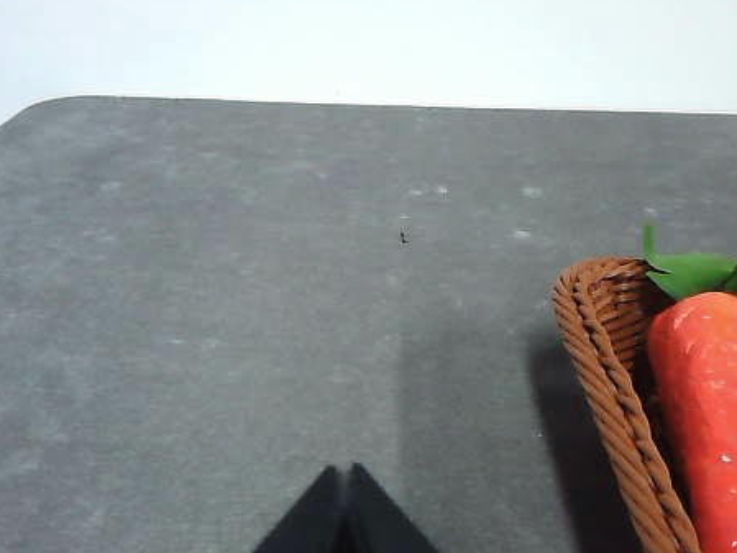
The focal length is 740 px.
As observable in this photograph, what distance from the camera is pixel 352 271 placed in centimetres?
44.6

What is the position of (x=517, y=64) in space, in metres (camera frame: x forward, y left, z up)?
(0.710, -0.139, 0.198)

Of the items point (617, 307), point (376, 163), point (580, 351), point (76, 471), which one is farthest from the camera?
point (376, 163)

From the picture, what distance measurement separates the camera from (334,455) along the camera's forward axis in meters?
0.308

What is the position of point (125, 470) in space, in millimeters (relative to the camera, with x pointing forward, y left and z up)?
(297, 98, -78)

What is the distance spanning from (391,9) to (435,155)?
158 millimetres

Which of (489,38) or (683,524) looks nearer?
(683,524)

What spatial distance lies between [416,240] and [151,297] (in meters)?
0.171

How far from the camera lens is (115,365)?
1.172ft

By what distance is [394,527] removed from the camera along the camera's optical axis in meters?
0.101

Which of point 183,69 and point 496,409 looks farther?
point 183,69

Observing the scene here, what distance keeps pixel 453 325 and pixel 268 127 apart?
0.361 metres

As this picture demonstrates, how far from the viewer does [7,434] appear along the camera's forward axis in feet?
1.026

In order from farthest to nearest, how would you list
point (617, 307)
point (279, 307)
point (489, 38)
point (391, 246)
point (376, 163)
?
point (489, 38) > point (376, 163) > point (391, 246) > point (279, 307) > point (617, 307)

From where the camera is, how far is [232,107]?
2.425 ft

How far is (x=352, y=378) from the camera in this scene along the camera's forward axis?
355 millimetres

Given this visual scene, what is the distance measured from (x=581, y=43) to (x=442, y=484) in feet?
1.732

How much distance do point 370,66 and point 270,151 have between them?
151mm

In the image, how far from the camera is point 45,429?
316 mm

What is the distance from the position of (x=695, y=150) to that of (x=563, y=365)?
36.4 centimetres

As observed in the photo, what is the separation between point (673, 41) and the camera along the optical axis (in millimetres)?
698

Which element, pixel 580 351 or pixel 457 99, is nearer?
pixel 580 351

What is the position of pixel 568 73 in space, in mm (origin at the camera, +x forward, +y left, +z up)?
(713, -187, 190)
